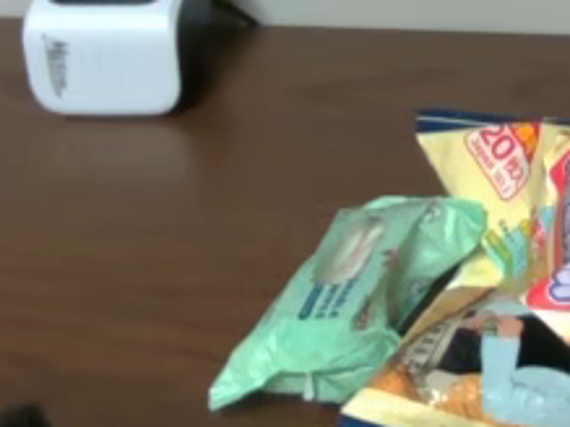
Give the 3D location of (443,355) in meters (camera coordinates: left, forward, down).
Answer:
(-0.054, 0.282, 0.048)

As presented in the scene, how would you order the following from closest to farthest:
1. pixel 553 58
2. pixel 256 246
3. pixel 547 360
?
pixel 547 360
pixel 256 246
pixel 553 58

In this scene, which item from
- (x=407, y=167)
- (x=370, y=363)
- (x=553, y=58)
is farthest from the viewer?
(x=553, y=58)

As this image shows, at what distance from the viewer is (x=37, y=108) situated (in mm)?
555

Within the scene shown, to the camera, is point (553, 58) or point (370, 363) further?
point (553, 58)

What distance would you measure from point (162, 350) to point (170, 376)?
0.02 m

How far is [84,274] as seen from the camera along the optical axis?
1.349 ft

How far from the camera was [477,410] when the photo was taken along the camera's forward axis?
0.26m

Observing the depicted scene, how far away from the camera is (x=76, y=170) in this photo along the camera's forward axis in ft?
1.60

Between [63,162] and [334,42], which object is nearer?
[63,162]

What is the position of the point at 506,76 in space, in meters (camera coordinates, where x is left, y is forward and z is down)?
(-0.143, 0.531, -0.089)

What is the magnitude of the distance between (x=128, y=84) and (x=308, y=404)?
0.26 m

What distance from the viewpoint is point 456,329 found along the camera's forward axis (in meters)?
0.29

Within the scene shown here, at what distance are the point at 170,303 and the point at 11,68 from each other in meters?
0.29

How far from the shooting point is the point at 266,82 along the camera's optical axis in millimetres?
555

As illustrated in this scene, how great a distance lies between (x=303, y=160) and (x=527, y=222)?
171 millimetres

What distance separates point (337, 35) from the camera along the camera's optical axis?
24.01 inches

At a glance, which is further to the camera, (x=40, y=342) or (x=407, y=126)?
(x=407, y=126)

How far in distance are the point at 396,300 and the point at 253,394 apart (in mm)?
65

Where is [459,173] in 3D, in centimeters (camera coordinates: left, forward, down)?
(-7.3, 34.9, -1.7)

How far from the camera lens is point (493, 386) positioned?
268 mm

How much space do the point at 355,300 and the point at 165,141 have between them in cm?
22.6

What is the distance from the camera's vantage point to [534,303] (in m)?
0.28
